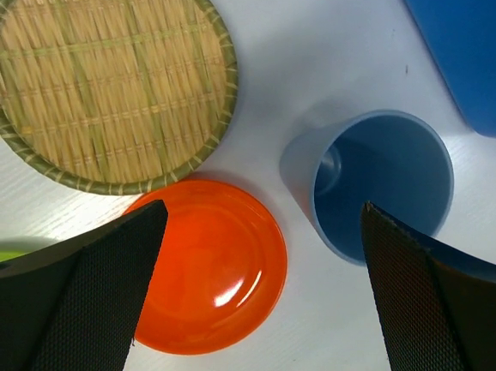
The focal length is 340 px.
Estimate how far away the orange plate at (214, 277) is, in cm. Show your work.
Real span ≈ 15.0 cm
Opposite edges: (201, 179), (215, 351)
Span in pixels = √((215 - 201)² + (351 - 179)²) = 173 px
Depth = focal length · real span / span in pixels = 340 · 15.0 / 173 = 29.5 cm
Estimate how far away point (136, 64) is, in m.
0.26
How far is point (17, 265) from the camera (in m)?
0.08
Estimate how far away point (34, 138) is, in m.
0.24
